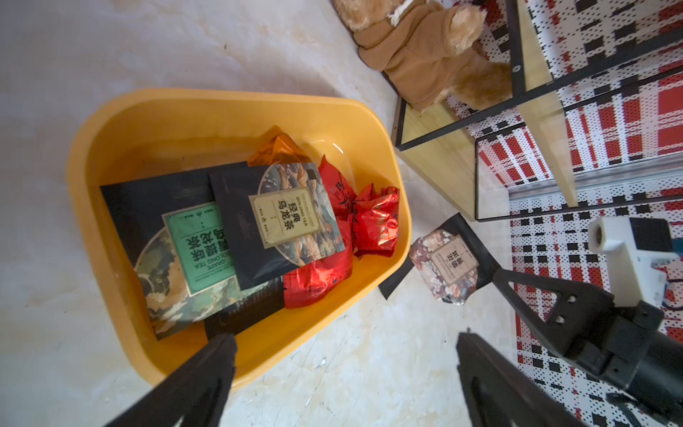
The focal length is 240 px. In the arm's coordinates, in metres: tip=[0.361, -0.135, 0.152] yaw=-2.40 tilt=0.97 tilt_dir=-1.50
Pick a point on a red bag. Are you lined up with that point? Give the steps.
Red bag: pixel (311, 280)
Where the gripper would land, going straight down: (241, 313)
Error right in the picture ~ 0.046 m
Error up in the picture ~ 0.021 m
Picture right, in the arm's axes = (cos(yaw), sin(yaw)) = (cos(-2.40), sin(-2.40)) = (-0.737, -0.675)
Picture up, in the arm's axes = (-sin(yaw), cos(yaw)) = (0.675, -0.737)
Move = error right * picture right + error up * picture up = 0.046 * (-0.737, -0.675) + 0.021 * (0.675, -0.737) = (-0.020, -0.047) m
Goal = tip + move = (0.361, -0.135) + (-0.020, -0.047) = (0.341, -0.182) m
Distance to move = sqrt((-0.020)**2 + (-0.047)**2) = 0.051 m
Lined up (within 0.02 m)? 0.051 >= 0.02, so no
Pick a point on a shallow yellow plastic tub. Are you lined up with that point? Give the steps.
Shallow yellow plastic tub: pixel (155, 132)
Where the gripper would land, going straight down: (241, 313)
Error right in the picture ~ -0.068 m
Error up in the picture ~ 0.111 m
Picture right, in the arm's axes = (cos(yaw), sin(yaw)) = (cos(-2.40), sin(-2.40)) = (-0.737, -0.675)
Picture up, in the arm's axes = (-sin(yaw), cos(yaw)) = (0.675, -0.737)
Move = error right * picture right + error up * picture up = -0.068 * (-0.737, -0.675) + 0.111 * (0.675, -0.737) = (0.125, -0.036) m
Goal = tip + move = (0.361, -0.135) + (0.125, -0.036) = (0.486, -0.171) m
Distance to move = sqrt(0.125**2 + (-0.036)**2) = 0.130 m
Lined up (within 0.02 m)? 0.130 >= 0.02, so no
